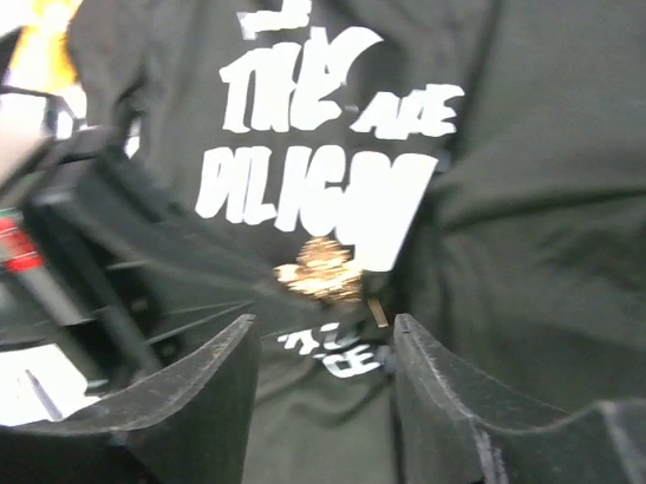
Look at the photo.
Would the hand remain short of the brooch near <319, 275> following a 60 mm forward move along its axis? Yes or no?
No
